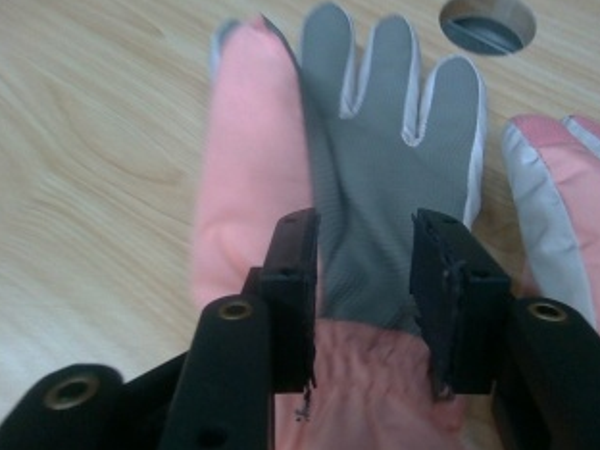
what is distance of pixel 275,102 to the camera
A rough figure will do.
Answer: roughly 5 inches
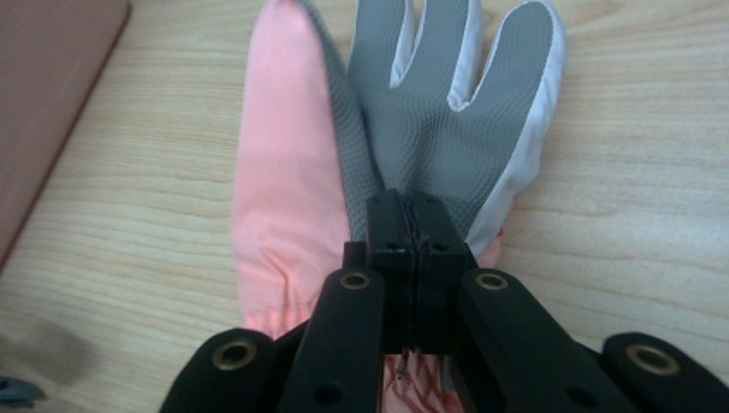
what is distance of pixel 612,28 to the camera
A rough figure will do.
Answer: roughly 6 inches
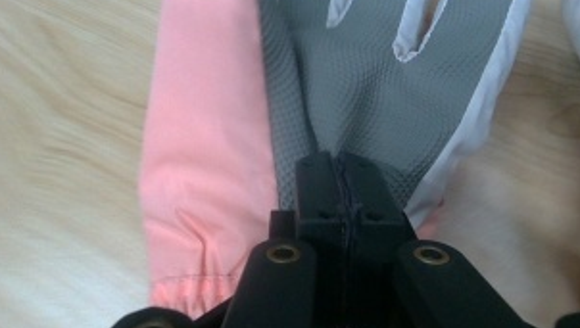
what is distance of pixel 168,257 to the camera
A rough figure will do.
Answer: roughly 5 inches
